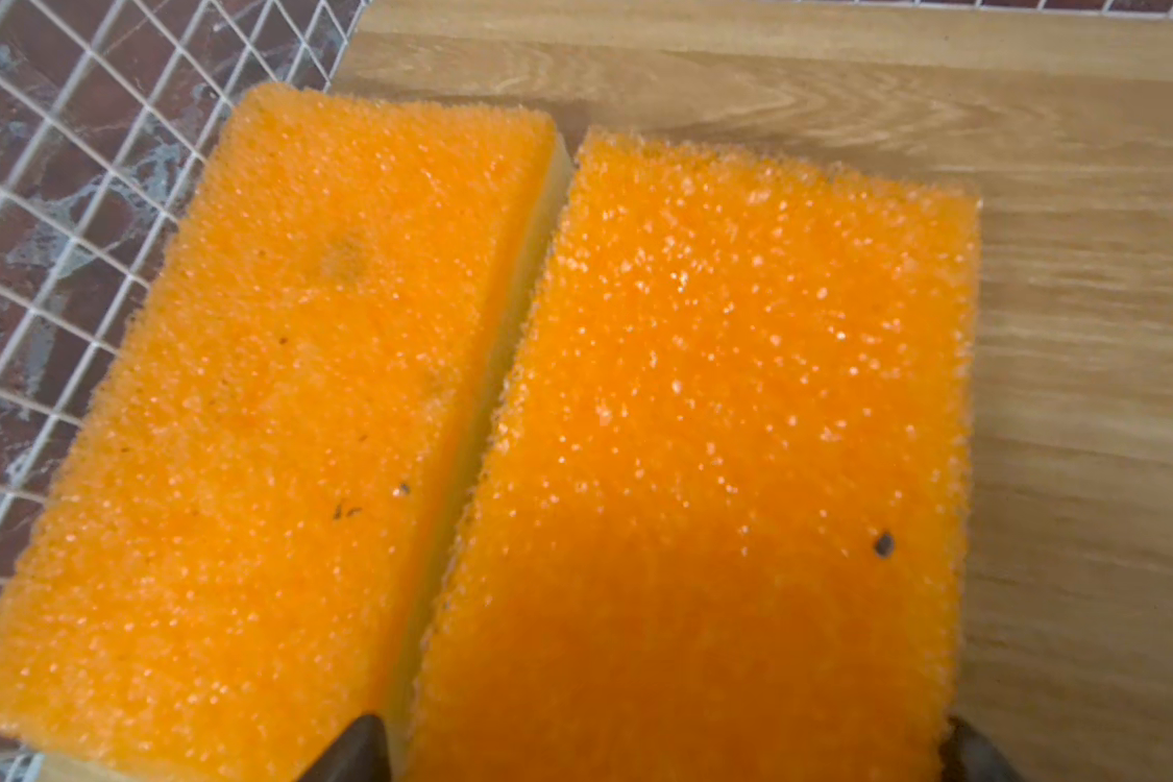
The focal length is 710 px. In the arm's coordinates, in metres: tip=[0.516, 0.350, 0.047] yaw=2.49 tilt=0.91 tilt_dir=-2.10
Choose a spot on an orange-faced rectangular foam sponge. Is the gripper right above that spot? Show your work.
Orange-faced rectangular foam sponge: at (670, 774)
Going straight down, the gripper lands at: (640, 749)
Error right in the picture ~ 0.005 m
Error up in the picture ~ -0.002 m
Picture right, in the arm's axes = (cos(yaw), sin(yaw)) = (cos(2.49), sin(2.49)) = (-0.795, 0.606)
Picture up, in the arm's axes = (-sin(yaw), cos(yaw)) = (-0.606, -0.795)
Move = error right * picture right + error up * picture up = 0.005 * (-0.795, 0.606) + (-0.002) * (-0.606, -0.795) = (-0.003, 0.005) m
New position = tip + move = (0.516, 0.350) + (-0.003, 0.005) = (0.513, 0.355) m
Length of the move = sqrt((-0.003)**2 + 0.005**2) = 0.006 m
Lined up (within 0.02 m)? 0.006 < 0.02, so yes
